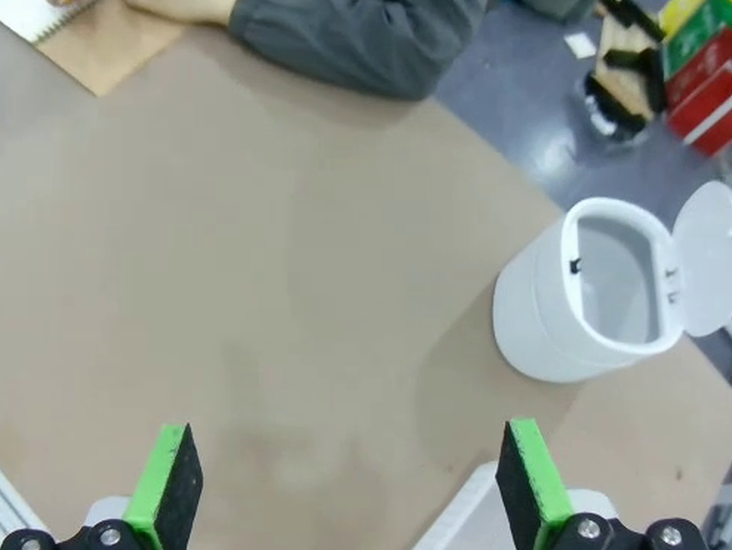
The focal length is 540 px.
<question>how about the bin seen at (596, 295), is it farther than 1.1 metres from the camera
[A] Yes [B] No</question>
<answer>B</answer>
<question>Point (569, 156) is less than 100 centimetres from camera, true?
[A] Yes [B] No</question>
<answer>B</answer>
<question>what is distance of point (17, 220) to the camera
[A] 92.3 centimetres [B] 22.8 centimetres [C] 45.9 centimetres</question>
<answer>C</answer>
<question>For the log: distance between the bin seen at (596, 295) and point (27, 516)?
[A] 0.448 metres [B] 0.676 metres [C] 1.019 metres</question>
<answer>B</answer>
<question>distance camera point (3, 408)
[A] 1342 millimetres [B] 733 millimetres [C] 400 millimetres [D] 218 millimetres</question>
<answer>C</answer>
